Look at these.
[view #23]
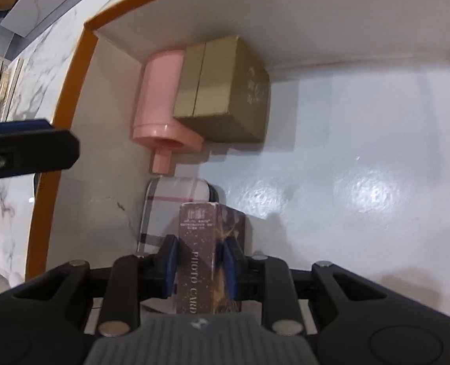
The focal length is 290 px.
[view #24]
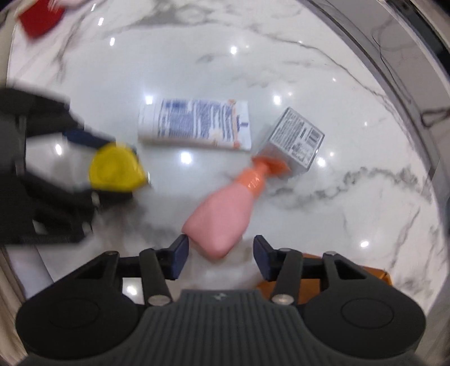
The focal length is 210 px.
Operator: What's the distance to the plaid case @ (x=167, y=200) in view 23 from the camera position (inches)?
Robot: 8.6 inches from the camera.
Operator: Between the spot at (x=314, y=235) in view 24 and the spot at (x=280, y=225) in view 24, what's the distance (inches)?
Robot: About 1.7 inches, straight-line.
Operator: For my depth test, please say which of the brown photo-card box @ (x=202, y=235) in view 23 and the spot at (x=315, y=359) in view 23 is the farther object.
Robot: Farther: the brown photo-card box @ (x=202, y=235) in view 23
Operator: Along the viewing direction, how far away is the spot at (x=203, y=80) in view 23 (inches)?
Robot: Depth: 7.0 inches.
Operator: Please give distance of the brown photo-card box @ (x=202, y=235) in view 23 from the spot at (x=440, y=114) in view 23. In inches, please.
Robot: Best guess: 6.7 inches.
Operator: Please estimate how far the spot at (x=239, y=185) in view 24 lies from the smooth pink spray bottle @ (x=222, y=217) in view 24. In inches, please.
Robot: Close to 1.4 inches.
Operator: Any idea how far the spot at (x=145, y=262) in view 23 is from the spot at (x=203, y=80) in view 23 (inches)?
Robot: They're about 4.8 inches apart.
